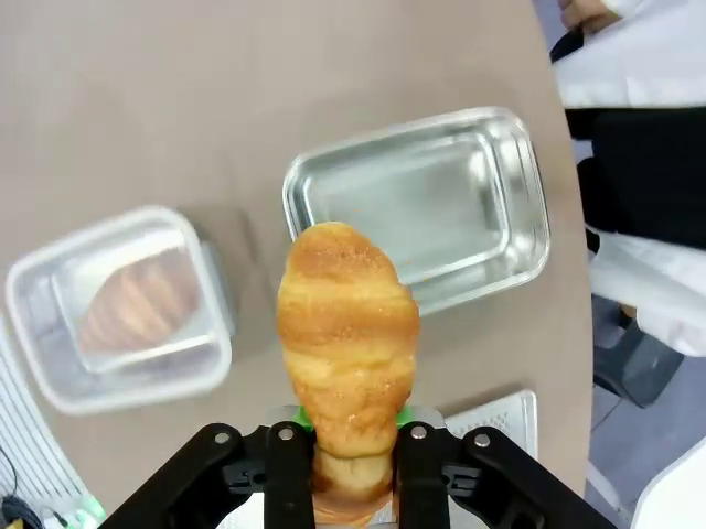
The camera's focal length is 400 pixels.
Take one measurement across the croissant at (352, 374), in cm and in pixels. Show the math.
Real size ~ 3.5 cm
Edge pixels: (288, 372), (413, 377)
Size in the image = sqrt((413 - 288)**2 + (377 - 372)**2) = 125 px
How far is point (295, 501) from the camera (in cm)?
7.6
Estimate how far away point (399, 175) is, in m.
0.312
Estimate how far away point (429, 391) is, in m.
0.358
